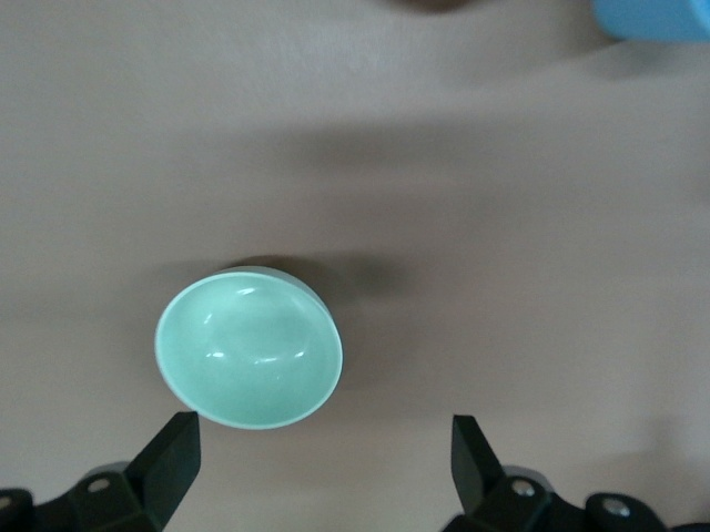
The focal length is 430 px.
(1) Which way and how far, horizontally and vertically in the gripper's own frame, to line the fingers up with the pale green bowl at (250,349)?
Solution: 7.7 centimetres left, then 3.1 centimetres down
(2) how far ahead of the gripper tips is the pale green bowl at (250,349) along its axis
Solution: 19.2 centimetres
